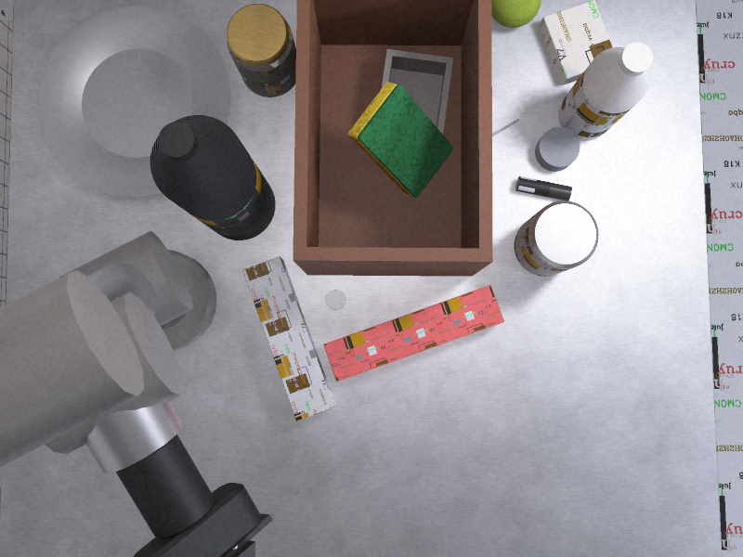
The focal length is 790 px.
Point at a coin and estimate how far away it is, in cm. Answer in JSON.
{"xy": [335, 300], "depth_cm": 96.0}
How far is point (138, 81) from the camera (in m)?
0.981
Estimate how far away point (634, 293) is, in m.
0.961
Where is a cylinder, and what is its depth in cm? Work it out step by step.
Location: (557, 148)
Edges: (540, 165), (572, 133)
Size in the image = sqrt((572 - 540)^2 + (165 - 133)^2) = 45 px
Physical size ≈ 5.3 cm
Depth = focal length * physical size / size in the image = 790 * 5.3 / 45 = 93.0 cm
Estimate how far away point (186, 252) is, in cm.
96.7
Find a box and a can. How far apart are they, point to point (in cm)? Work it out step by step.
Box: at (289, 338), depth ≈ 92.0 cm
Can: at (556, 239), depth ≈ 85.6 cm
Offset across the image ≈ 31.5 cm
Depth offset = 92.0 - 85.6 = 6.4 cm
Total distance = sqrt(offset across the image^2 + depth offset^2) = sqrt(31.5^2 + 6.4^2) = 32.1 cm
